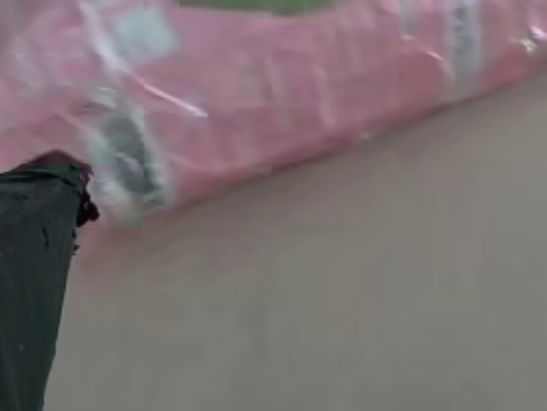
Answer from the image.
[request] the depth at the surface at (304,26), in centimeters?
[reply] I'd estimate 18 centimeters.
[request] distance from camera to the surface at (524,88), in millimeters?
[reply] Looks like 206 millimeters.
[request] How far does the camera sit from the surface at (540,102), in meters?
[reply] The camera is 0.20 meters from the surface at (540,102).
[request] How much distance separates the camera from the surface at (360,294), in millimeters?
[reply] About 176 millimeters.
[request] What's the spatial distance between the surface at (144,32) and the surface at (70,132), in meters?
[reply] Roughly 0.03 meters in a straight line.
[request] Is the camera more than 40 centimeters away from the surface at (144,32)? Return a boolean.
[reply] False
